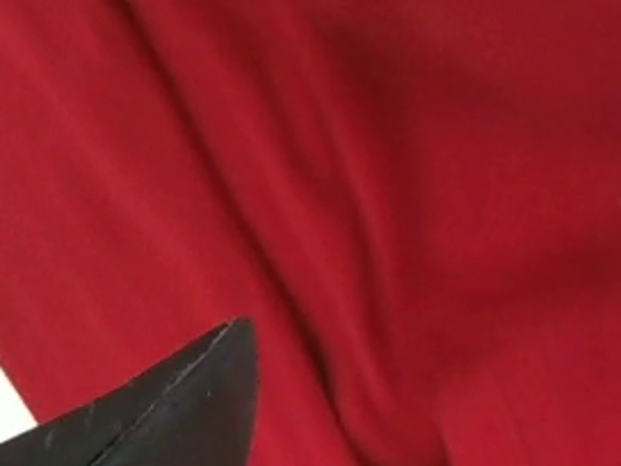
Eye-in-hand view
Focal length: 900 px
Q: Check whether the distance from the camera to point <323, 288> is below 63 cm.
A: Yep.
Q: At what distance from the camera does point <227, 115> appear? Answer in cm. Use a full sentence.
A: From where the picture was taken, point <227, 115> is about 25.4 cm away.
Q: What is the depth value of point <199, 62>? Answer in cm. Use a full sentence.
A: Along the camera's viewing axis, point <199, 62> is 25.1 cm out.
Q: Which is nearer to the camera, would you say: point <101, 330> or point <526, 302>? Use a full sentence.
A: Between point <101, 330> and point <526, 302>, the one that comes first in depth is point <526, 302>.
